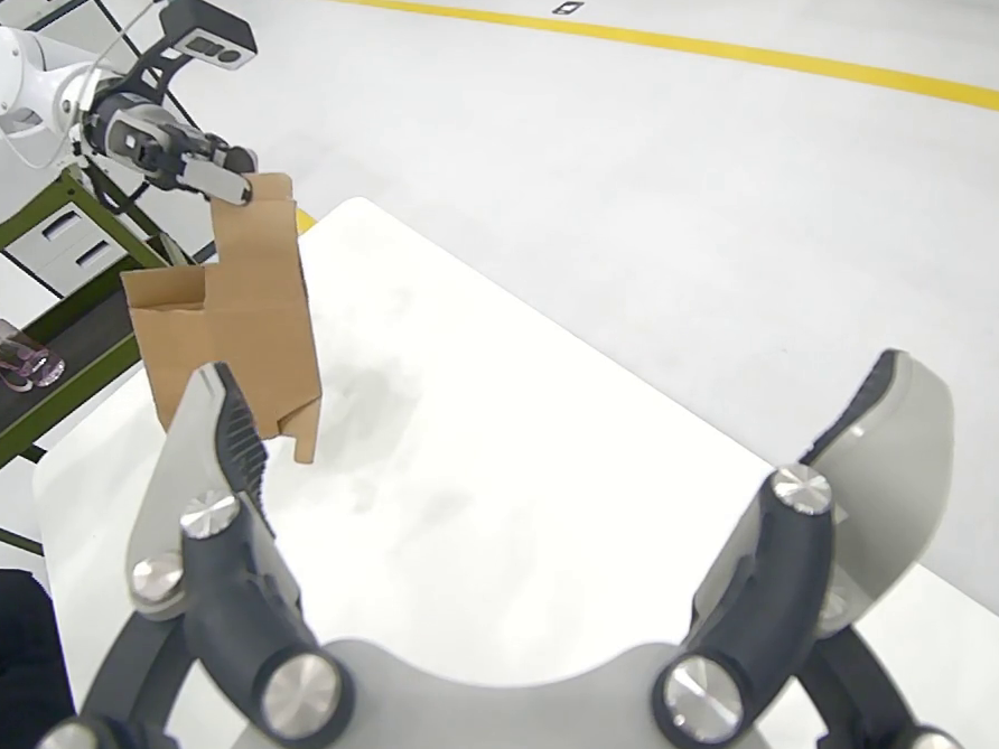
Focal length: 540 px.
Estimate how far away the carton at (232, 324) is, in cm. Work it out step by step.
True size ~ 13.6 cm
Edges: (137, 338), (310, 314)
Size in pixels = sqrt((310 - 137)**2 + (338 - 314)**2) = 175 px
Depth = focal length * true size / size in pixels = 540 * 13.6 / 175 = 42.0 cm
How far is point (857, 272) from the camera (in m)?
1.23
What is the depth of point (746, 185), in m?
1.50
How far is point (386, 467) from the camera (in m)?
0.53
